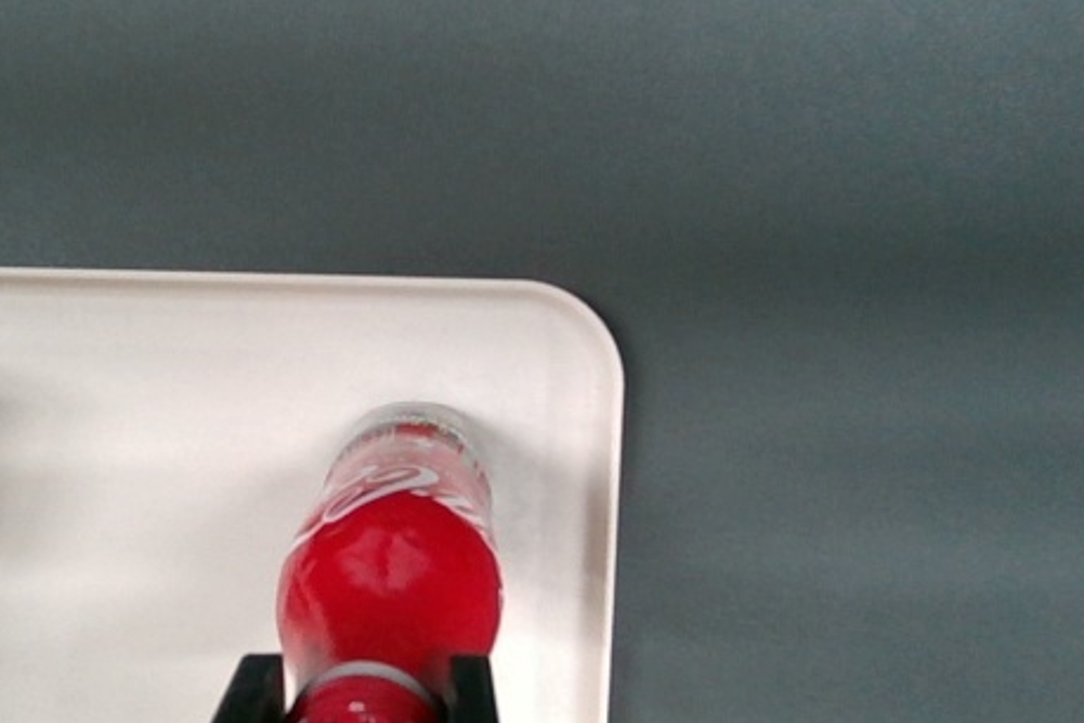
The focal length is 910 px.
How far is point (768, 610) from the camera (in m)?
0.309
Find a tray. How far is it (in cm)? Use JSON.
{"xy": [102, 450], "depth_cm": 31.4}
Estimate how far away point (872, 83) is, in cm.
30.1
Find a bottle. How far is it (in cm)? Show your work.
Location: (390, 591)
Edges: (282, 643), (487, 651)
Size in pixels = √((487 − 282)² + (651 − 643)²) = 205 px
True size ≈ 3.7 cm
Distance = focal length × true size / size in pixels = 910 × 3.7 / 205 = 16.4 cm
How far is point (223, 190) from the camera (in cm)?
31.0
